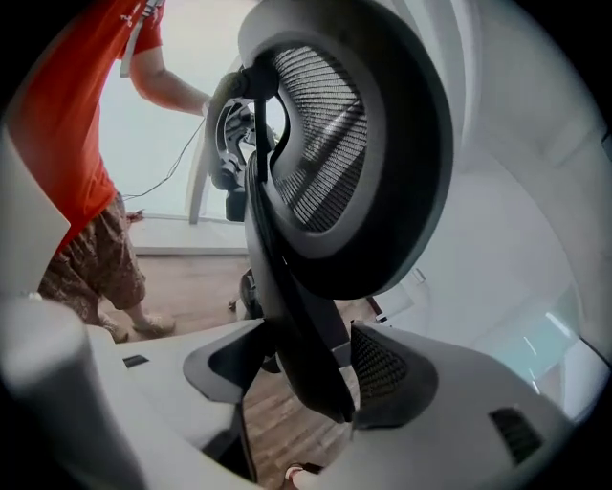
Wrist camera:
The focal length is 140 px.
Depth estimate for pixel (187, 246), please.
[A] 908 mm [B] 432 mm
[A]
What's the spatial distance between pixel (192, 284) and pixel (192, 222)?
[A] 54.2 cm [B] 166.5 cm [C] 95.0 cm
[A]
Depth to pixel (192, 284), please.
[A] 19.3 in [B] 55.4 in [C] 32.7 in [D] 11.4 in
[C]
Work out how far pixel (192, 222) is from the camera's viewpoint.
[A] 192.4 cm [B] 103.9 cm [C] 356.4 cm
[B]
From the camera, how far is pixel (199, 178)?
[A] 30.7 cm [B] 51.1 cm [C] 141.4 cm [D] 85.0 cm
[D]
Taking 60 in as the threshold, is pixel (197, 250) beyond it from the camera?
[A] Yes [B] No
[B]
